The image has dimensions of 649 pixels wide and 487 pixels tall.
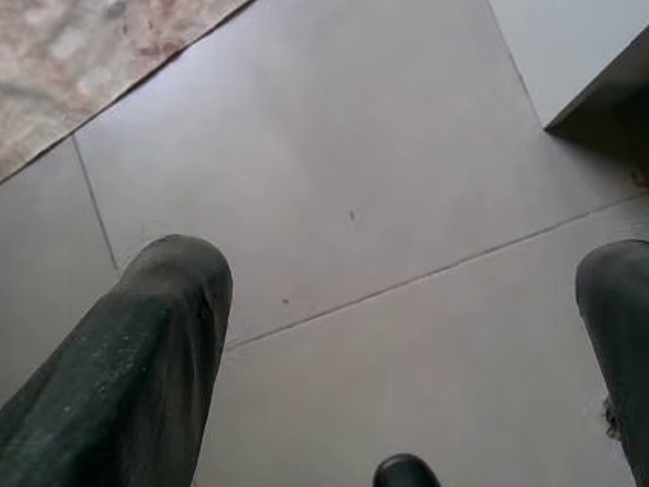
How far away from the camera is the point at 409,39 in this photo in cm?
71.1

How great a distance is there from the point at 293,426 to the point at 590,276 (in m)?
0.619

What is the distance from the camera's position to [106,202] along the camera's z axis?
723 mm

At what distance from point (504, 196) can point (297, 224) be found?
0.233m

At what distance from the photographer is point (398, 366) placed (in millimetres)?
677

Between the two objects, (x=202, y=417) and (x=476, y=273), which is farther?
(x=476, y=273)

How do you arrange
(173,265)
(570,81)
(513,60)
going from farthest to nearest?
(513,60)
(570,81)
(173,265)

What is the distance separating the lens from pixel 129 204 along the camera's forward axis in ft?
2.364

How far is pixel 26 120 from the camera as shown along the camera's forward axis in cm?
73.7

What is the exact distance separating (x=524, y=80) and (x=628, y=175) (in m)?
0.159

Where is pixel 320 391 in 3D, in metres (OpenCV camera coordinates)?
(-0.003, 0.162, 0.681)

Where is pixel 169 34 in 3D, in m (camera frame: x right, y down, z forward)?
(-0.178, -0.241, 0.732)

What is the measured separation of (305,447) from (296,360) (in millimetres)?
94

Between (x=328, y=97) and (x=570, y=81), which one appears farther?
(x=328, y=97)

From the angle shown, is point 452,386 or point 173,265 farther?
point 452,386

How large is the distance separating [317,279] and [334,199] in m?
0.091

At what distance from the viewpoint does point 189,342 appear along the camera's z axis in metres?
0.080

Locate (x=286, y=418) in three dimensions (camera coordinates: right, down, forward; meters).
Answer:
(-0.040, 0.191, 0.681)

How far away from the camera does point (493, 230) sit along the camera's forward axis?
26.88 inches

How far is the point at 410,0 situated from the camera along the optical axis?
2.347ft

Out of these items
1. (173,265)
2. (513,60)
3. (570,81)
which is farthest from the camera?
(513,60)

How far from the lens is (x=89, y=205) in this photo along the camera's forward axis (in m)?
0.724

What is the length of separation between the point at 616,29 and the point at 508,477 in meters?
0.457
